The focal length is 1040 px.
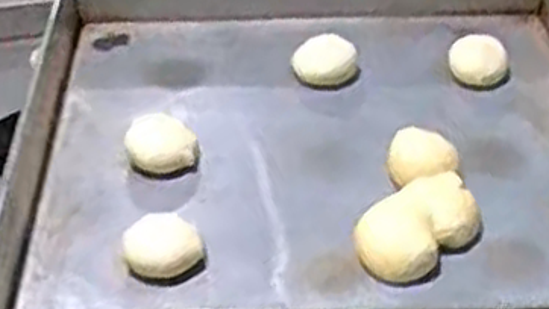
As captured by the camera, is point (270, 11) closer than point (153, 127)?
No

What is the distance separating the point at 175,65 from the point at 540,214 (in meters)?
0.349

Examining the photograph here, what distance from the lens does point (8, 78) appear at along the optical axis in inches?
60.87

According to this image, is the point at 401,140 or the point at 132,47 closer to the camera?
the point at 401,140

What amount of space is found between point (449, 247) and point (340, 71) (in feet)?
0.791

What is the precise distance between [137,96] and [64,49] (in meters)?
0.092

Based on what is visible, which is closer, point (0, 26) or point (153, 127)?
point (153, 127)

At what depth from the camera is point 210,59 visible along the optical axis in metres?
0.947

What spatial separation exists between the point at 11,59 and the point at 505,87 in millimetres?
877

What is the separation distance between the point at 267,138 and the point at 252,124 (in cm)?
1.9

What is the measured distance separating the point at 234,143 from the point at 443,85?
198mm

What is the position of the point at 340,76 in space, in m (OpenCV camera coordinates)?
(0.059, -0.070, 0.930)

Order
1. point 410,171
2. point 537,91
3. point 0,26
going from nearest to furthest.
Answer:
point 410,171 < point 537,91 < point 0,26

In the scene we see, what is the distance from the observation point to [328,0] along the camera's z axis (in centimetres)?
100.2

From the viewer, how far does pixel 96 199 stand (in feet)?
2.619

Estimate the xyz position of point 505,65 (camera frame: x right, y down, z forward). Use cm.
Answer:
(20.7, -7.9, 93.0)

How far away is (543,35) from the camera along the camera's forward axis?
97.5 cm

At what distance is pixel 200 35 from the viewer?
971 mm

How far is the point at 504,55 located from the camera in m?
0.934

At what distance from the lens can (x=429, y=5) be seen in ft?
3.325

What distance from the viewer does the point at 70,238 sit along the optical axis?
2.518 feet

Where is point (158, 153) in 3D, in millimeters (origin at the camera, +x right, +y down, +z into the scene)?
(-92, -1, 829)

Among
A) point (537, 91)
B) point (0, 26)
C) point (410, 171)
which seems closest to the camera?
point (410, 171)
